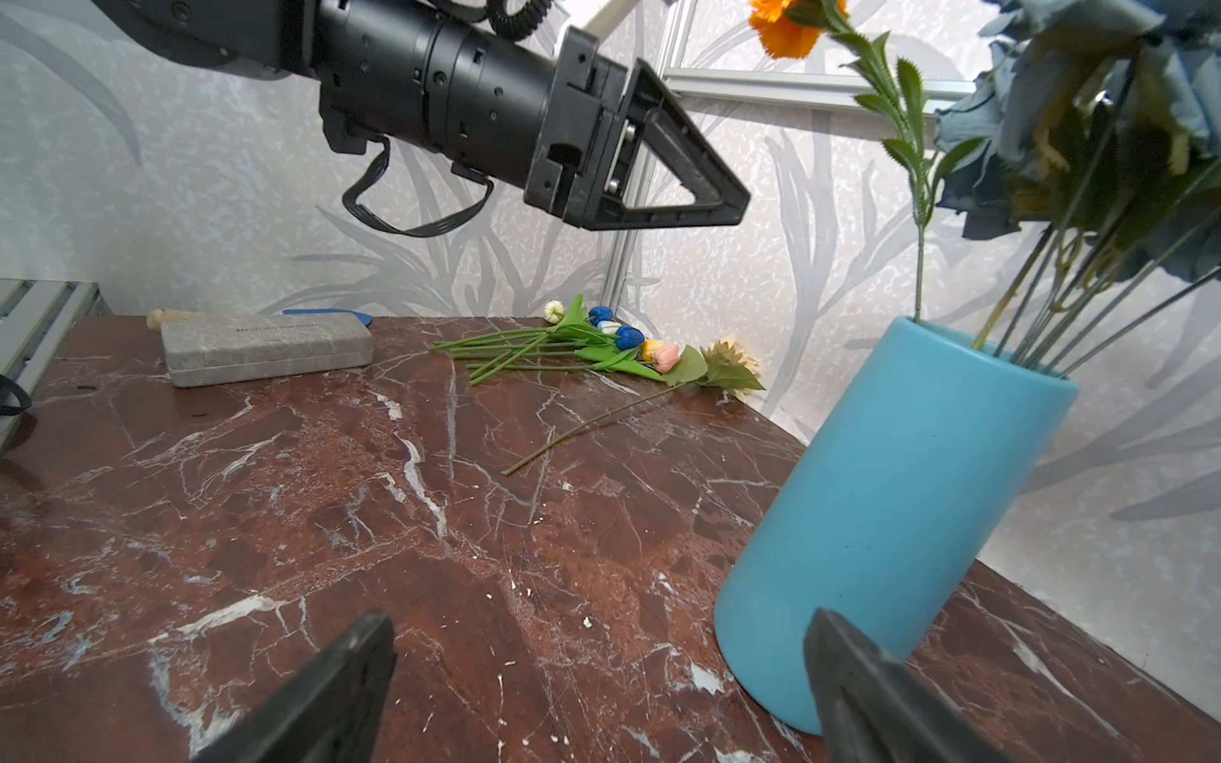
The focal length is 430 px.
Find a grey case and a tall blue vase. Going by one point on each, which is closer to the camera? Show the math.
Grey case: at (218, 348), depth ≈ 37.9 cm
Tall blue vase: at (884, 515), depth ≈ 19.9 cm
Compare the depths: 19.9 < 37.9
Closer: tall blue vase
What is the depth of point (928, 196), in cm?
24.4
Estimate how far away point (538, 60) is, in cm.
19.8
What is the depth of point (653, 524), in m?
0.372
